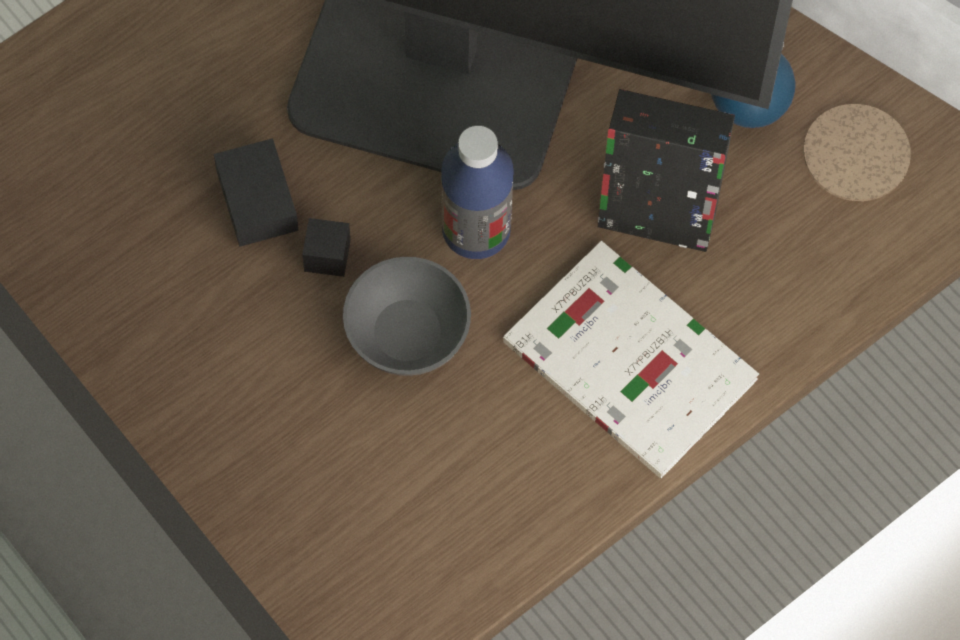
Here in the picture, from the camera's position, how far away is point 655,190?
7.539ft

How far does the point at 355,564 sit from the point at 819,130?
53.9cm

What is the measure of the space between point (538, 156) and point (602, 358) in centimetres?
18.9

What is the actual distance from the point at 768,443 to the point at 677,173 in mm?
804

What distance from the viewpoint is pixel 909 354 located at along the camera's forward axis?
10.028ft

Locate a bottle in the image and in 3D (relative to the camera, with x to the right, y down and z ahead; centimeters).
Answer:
[477,195], at (-0.2, -9.8, 227.1)

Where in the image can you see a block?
(256, 192)

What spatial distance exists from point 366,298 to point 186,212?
17.3 centimetres

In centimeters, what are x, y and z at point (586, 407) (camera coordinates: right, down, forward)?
(8.5, 7.0, 231.0)

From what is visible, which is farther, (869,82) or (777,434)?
(777,434)

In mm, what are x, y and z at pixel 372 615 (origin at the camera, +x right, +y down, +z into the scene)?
(-84, 230, 2251)

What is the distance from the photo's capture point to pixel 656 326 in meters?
2.34

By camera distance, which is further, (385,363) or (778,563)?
(778,563)

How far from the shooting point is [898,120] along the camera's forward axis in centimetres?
242.8

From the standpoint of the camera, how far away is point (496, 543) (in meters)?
2.27

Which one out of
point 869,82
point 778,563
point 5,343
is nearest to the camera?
point 5,343

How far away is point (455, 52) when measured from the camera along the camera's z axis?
240.2 cm

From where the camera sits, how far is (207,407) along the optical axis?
2319 mm

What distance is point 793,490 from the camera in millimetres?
2994
